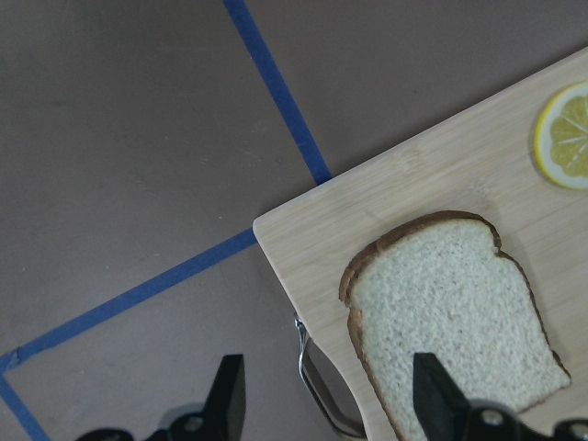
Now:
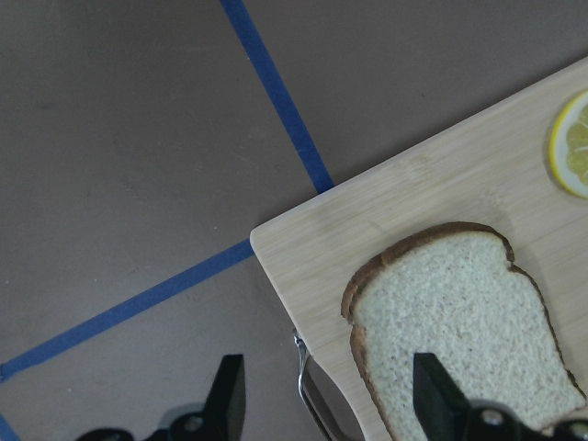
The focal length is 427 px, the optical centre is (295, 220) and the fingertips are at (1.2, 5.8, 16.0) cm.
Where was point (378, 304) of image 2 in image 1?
[374, 288]
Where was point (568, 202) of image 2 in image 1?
[552, 192]
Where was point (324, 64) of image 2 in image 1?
[323, 63]
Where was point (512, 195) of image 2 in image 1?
[499, 185]
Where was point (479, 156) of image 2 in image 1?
[468, 149]
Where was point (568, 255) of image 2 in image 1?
[552, 242]
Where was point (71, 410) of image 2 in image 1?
[83, 390]
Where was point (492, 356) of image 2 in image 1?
[481, 338]
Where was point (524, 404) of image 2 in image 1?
[511, 383]
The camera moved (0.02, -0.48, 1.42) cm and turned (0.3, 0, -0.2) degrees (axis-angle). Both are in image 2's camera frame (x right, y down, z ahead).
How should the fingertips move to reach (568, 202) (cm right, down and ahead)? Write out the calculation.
Same point in image 1: (552, 192)
Lens distortion: small
Corrected for the turn = (552, 192) rotated by (-0.3, 0, 0.2) degrees = (552, 195)
Parallax in x = 552 - 568 = -16 px
Pixels from centre = 552 - 295 = 257 px
Depth = (focal length × move right - pixels from centre × move ahead) / parallax = (427 × 0.02 - 257 × 1.42) / (-16) = (8.54 - 364.94) / (-16) = -356.4 / (-16) = 22.3 cm
Right of the camera = (x - centre x) × depth / focal length = (568 - 295) × 22.3 / 427 = 14.3 cm
Down from the camera = (y - centre y) × depth / focal length = (202 - 220) × 22.3 / 427 = -0.9 cm
From the fingertips = (right, down, depth) - fingertips = (14.3, -0.9, 22.3) - (1.2, 5.8, 16.0) = (13.1, -6.7, 6.3) cm
Would the fingertips close on that exact spot? no
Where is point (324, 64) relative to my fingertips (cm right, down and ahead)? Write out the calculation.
Same point in image 1: (323, 63)
Lens distortion: small
Corrected for the turn = (323, 63) rotated by (-0.3, 0, 0.2) degrees = (323, 66)
Parallax in y = 66 - 64 = 2 px, too small to triangulate
Depth by eye ≈ 21.9 cm
Right of the camera = (x - centre x) × depth / focal length = (324 - 295) × 21.9 / 427 = 1.5 cm
Down from the camera = (y - centre y) × depth / focal length = (64 - 220) × 21.9 / 427 = -8.0 cm
From the fingertips = (right, down, depth) - fingertips = (1.5, -8.0, 21.9) - (1.2, 5.8, 16.0) = (0.3, -13.8, 5.9) cm
Would the fingertips close on that exact spot? no
